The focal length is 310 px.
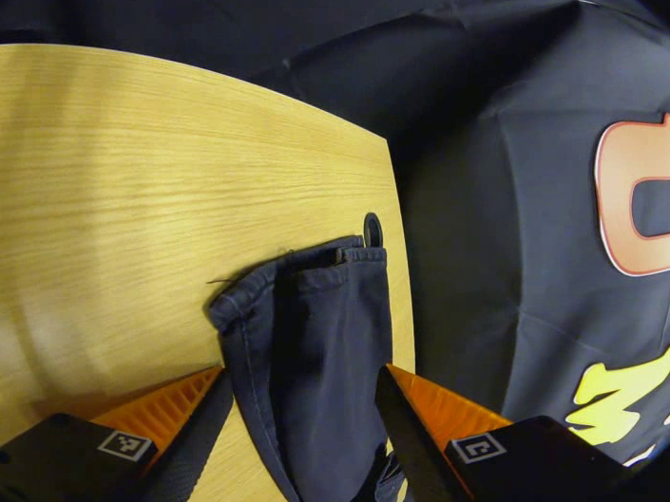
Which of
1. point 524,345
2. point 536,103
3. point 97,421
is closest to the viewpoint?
point 97,421

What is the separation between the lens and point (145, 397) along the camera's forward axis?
94 millimetres

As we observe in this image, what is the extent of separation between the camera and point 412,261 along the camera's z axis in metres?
0.469

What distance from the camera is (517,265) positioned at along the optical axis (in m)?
0.383

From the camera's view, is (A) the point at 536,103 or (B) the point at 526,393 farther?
(B) the point at 526,393

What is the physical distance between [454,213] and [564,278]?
208mm

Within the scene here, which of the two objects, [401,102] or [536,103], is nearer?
[536,103]

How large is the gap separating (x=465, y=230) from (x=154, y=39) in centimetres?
64.0

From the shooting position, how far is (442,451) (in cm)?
7.2

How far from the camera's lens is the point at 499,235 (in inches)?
15.26

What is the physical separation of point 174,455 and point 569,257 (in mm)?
491

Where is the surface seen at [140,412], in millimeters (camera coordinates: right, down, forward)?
(-72, 70, 82)

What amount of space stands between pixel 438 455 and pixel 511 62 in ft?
1.684

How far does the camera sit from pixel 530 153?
0.345 metres

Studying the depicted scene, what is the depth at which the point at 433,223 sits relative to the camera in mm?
438

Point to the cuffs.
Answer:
(314, 268)

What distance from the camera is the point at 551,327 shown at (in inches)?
14.77

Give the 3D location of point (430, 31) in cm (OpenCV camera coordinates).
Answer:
(16.2, -39.1, 34.3)
